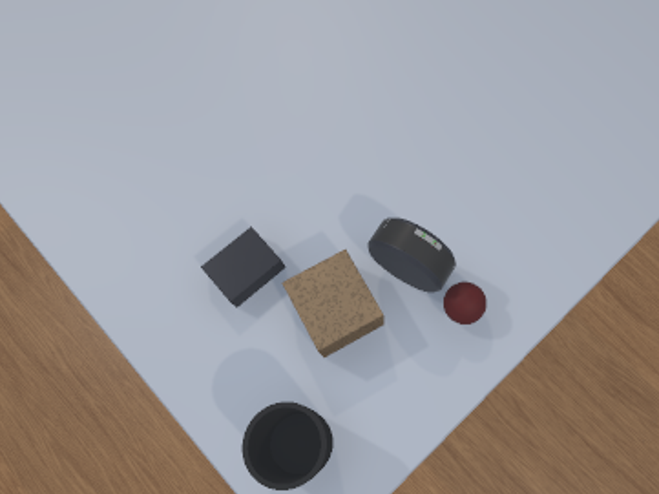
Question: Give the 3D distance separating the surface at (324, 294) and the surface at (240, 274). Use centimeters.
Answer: 9.5 cm

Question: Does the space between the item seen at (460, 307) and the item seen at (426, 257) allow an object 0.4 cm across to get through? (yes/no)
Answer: yes

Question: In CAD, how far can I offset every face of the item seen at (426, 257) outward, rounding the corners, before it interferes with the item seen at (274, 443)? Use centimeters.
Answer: 15.5 cm

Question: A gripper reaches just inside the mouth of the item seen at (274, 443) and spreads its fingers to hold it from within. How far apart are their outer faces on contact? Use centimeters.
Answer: 6.0 cm

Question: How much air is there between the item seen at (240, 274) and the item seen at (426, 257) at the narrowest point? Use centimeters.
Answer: 8.9 cm

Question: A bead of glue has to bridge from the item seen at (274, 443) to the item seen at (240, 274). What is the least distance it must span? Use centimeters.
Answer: 11.9 cm

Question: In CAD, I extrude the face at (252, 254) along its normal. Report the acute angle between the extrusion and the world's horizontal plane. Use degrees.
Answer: 90°

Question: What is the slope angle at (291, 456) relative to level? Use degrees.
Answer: 0°

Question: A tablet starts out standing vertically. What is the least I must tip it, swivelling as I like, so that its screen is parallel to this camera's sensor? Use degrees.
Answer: 70°

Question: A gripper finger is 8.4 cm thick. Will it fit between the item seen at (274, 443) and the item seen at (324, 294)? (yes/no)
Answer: no

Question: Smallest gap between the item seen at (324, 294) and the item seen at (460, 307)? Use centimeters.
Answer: 6.1 cm

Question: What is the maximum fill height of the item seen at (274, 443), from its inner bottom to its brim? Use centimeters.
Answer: 7.6 cm

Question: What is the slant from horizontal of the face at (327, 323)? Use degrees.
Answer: 0°

